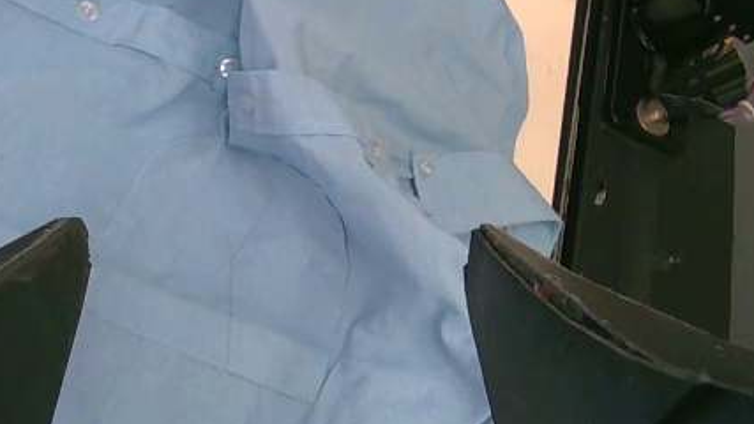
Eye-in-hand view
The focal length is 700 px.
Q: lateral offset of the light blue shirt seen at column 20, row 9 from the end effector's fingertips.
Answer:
My estimate is 5.6 in left.
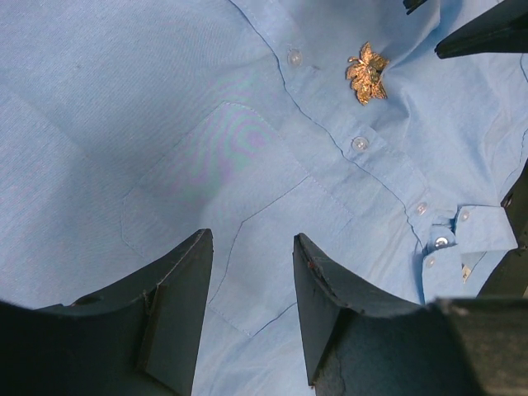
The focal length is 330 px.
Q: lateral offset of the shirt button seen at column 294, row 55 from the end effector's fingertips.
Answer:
My estimate is 0.9 in right.
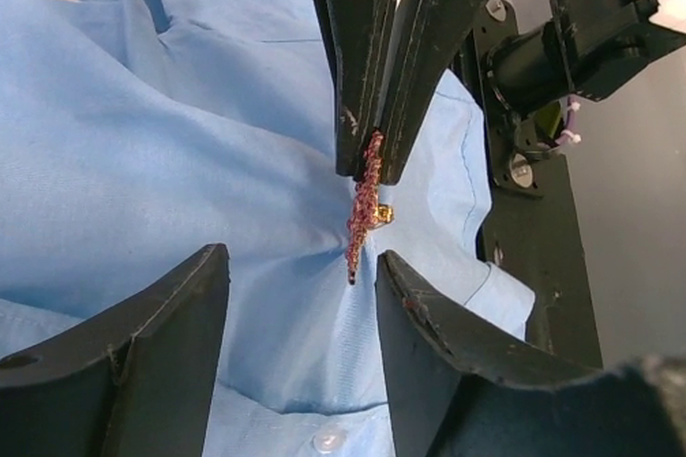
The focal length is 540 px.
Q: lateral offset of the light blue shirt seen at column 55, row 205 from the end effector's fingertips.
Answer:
My estimate is 3.2 in left.
